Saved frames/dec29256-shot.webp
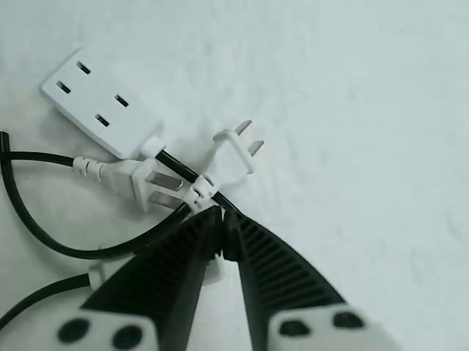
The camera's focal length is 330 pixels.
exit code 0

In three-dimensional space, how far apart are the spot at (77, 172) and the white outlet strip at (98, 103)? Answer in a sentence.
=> The distance is about 35 millimetres.
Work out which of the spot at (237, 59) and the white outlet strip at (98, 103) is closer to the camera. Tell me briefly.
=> the white outlet strip at (98, 103)
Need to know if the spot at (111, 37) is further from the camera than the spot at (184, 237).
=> yes
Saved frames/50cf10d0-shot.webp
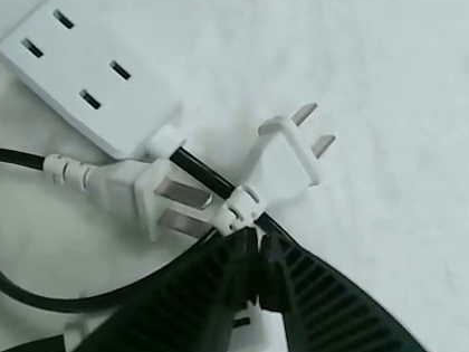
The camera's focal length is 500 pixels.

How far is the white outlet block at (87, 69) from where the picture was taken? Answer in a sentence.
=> It's about 146 millimetres away.
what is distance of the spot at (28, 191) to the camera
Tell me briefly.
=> Estimated at 160 millimetres.
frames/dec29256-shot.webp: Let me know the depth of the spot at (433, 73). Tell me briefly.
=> Around 181 millimetres.
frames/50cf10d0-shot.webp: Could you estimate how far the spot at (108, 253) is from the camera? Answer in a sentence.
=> The depth is 156 millimetres.
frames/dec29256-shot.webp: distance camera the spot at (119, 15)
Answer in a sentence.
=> It's about 170 millimetres away.
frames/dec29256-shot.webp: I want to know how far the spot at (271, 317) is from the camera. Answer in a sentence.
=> It's roughly 78 millimetres from the lens.
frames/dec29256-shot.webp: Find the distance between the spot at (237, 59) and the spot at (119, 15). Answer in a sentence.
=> I get 65 millimetres.
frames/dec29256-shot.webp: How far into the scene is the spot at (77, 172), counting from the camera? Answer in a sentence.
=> It's roughly 152 millimetres from the lens.
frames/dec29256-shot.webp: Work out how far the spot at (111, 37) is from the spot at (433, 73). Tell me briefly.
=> Estimated: 171 millimetres.
